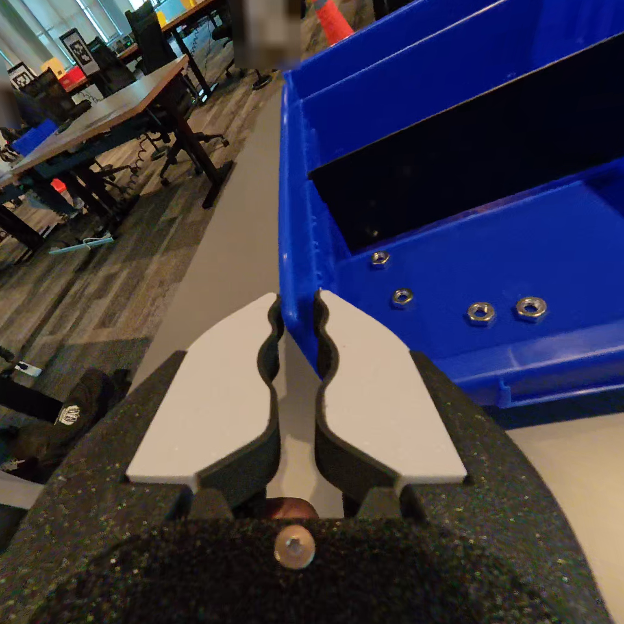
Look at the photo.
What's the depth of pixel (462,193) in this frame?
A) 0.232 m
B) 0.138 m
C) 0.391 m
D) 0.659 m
A)
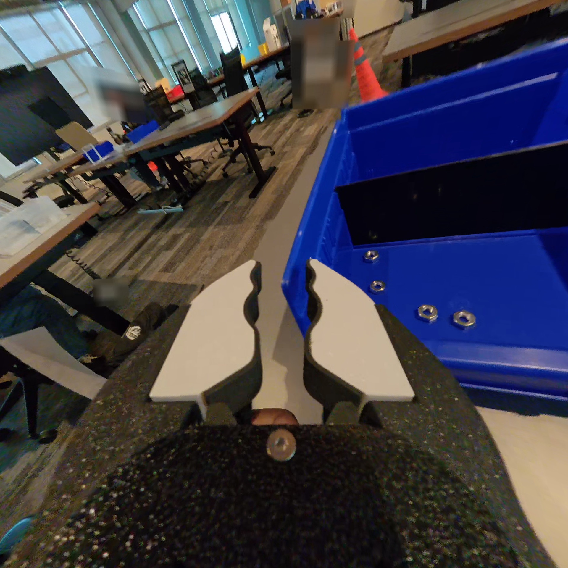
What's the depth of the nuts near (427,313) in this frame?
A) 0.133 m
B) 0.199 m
B)
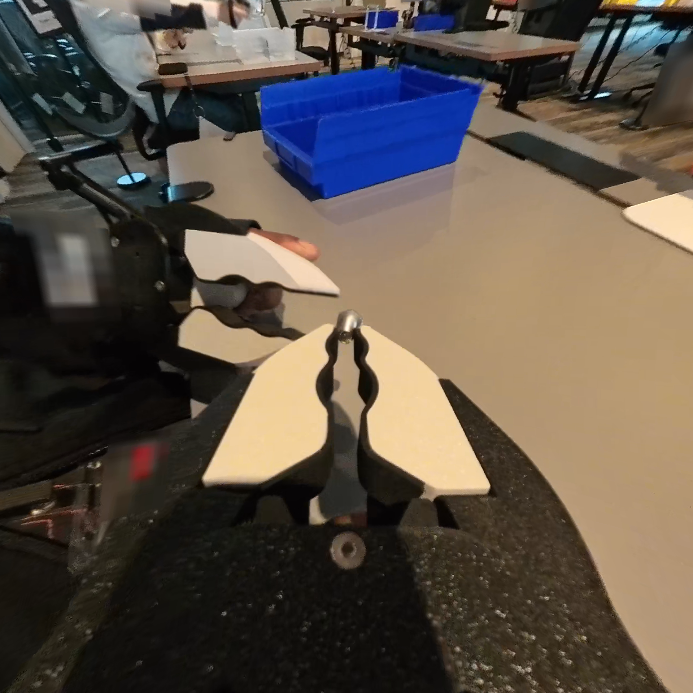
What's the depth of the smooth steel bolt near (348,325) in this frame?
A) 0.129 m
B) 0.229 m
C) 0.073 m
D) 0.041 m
A)
